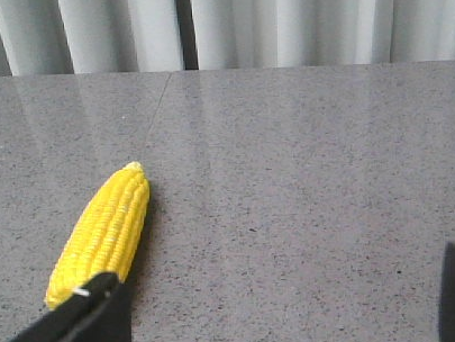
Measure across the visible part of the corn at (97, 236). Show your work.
Actual span ~ 4.7 cm
Edge pixels: (75, 226), (134, 254)
Span in pixels = sqrt((134 - 75)**2 + (254 - 226)**2) = 65 px
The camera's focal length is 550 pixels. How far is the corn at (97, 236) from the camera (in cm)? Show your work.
Depth = focal length * actual span / span in pixels = 550 * 4.7 / 65 = 39.8 cm
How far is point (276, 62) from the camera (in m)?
0.79
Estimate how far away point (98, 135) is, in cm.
62.0
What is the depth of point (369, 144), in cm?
58.4
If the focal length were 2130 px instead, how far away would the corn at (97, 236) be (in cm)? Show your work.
Depth = focal length * actual span / span in pixels = 2130 * 4.7 / 65 = 154.0 cm
